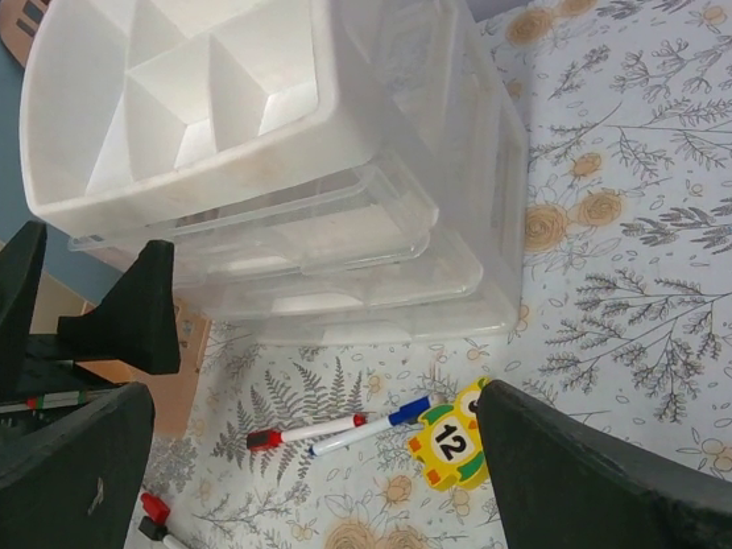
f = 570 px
If the red-capped marker @ (268, 438) and the blue-capped marker @ (412, 409) traded places, would the blue-capped marker @ (412, 409) end up to the left or right of the red-capped marker @ (268, 438)? Left
If you push the blue-capped marker @ (412, 409) sideways from its left side, as seen from the camera, does it move away from the gripper or toward the gripper? Away from the gripper
